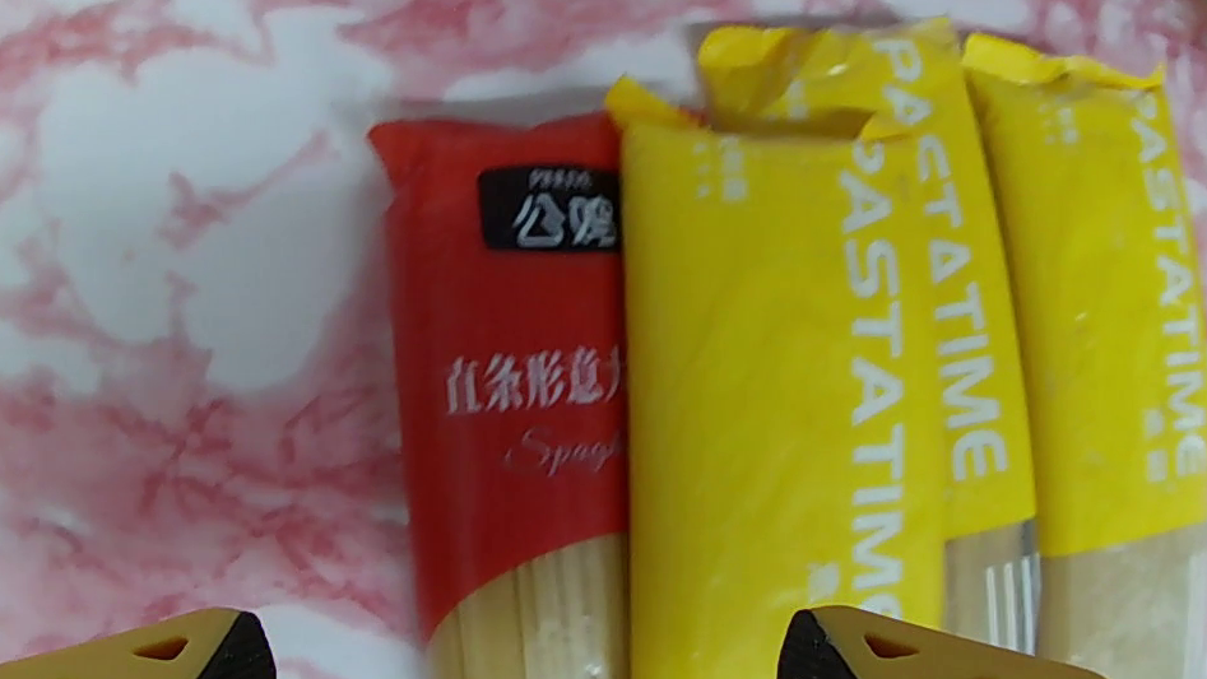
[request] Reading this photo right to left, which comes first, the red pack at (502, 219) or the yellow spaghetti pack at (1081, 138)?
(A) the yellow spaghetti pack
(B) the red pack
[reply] A
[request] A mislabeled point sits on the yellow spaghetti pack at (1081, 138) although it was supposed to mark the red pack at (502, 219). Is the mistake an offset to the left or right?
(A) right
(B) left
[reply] A
